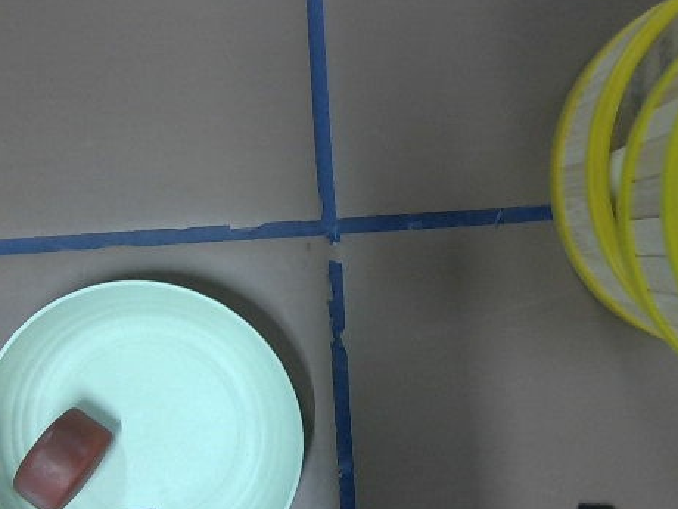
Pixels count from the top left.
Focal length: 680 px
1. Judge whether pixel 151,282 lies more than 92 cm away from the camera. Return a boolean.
false
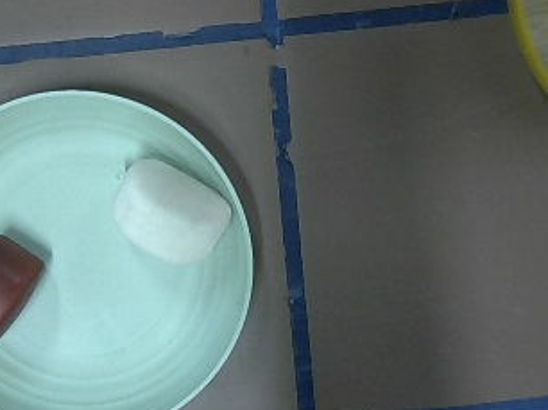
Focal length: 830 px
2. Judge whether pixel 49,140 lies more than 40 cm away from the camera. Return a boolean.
true
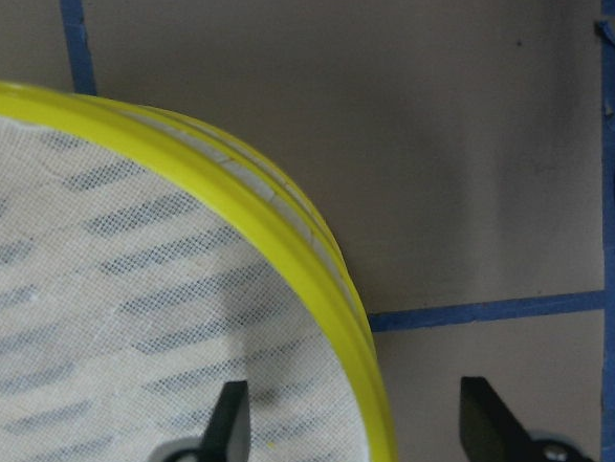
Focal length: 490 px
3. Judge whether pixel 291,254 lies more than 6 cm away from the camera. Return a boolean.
true
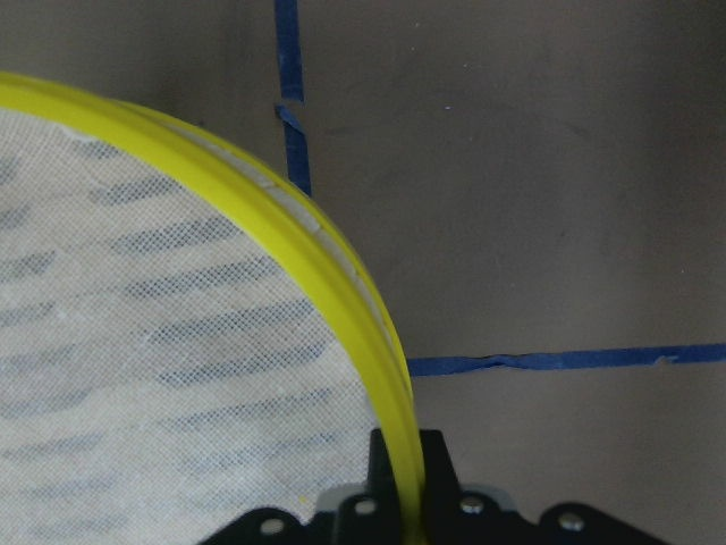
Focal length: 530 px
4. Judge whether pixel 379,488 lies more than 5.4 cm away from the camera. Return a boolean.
true
